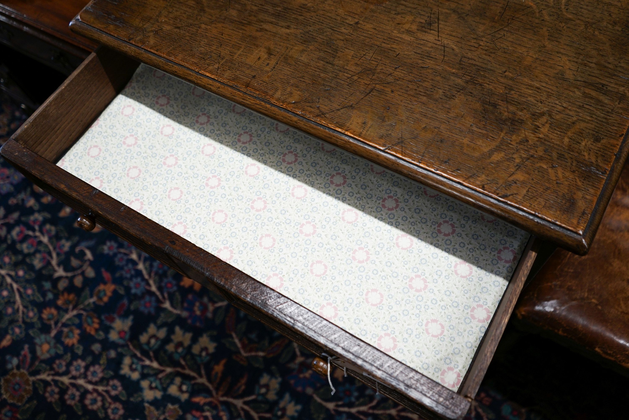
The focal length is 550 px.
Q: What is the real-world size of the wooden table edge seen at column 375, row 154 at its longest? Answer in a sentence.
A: The physical length of the wooden table edge seen at column 375, row 154 comes to roughly 0.675 meters.
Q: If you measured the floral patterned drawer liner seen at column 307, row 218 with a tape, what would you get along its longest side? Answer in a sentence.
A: The maximum extent of the floral patterned drawer liner seen at column 307, row 218 is roughly 0.614 meters.
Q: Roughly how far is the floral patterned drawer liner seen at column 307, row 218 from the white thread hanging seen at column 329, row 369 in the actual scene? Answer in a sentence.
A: Taking depth into account, the floral patterned drawer liner seen at column 307, row 218 and the white thread hanging seen at column 329, row 369 are 0.206 meters apart.
